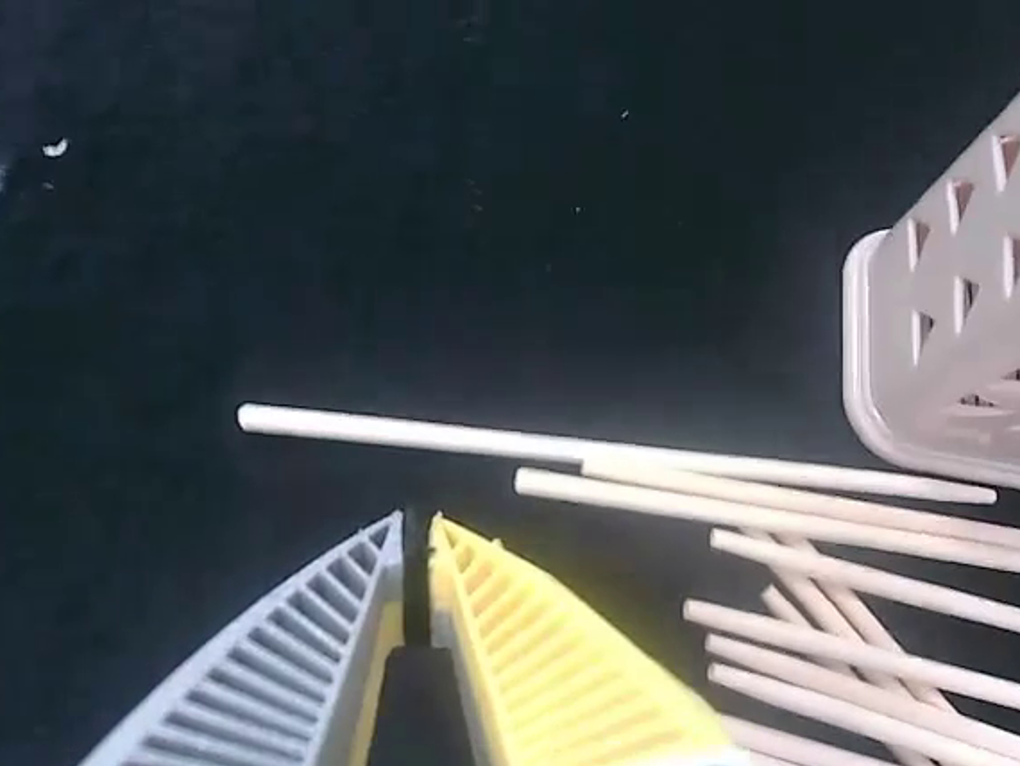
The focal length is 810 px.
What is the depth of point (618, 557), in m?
0.199
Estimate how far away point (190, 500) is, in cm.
19.4
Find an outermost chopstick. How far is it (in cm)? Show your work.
Pixel: (593, 450)
Endpoints: (236, 416), (993, 492)
Span in the image = √((993 − 236)² + (492 − 416)²) = 761 px
Physical span ≈ 19.6 cm
Distance from the camera = focal length × physical span / span in the image = 810 × 19.6 / 761 = 20.9 cm
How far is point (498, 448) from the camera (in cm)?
20.5
